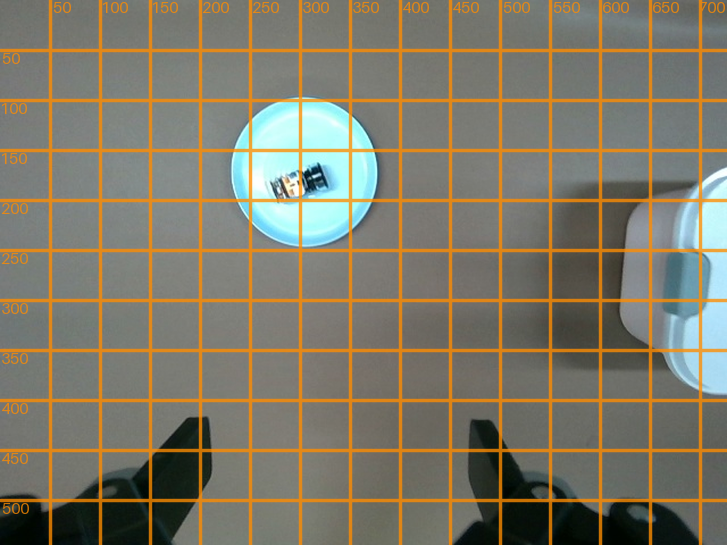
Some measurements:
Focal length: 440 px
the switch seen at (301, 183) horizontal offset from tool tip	Left 7.1 cm
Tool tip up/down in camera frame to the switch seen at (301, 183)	Up
